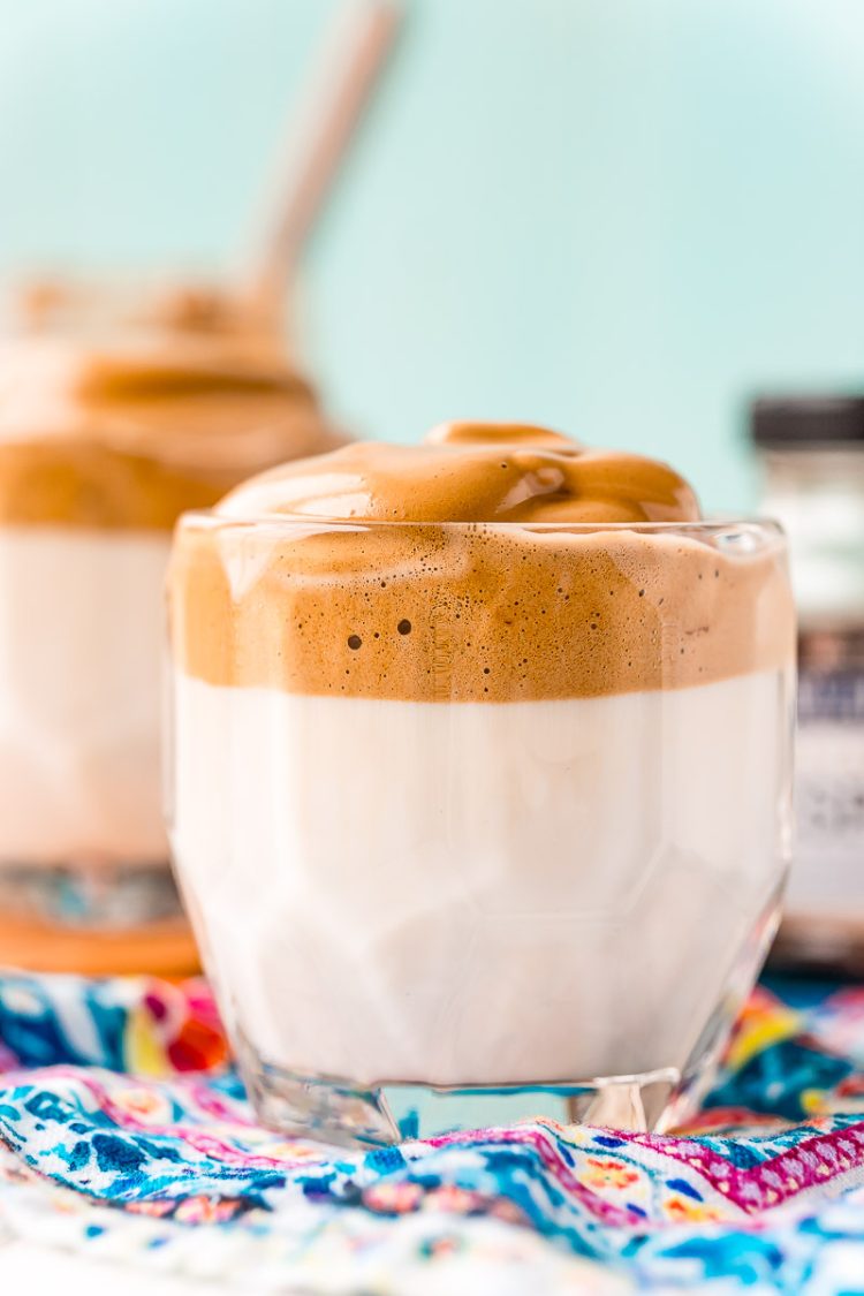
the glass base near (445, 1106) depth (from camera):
347 millimeters
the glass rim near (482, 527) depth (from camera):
333 millimeters
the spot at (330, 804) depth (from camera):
339 millimeters
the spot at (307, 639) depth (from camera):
338 millimeters
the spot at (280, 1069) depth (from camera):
360 millimeters
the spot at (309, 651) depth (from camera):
338 millimeters
